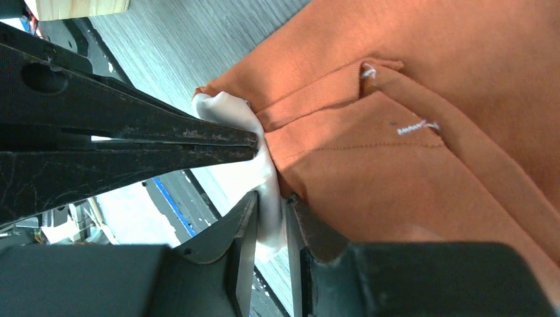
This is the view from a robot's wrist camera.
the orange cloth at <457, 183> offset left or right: right 2.3 in
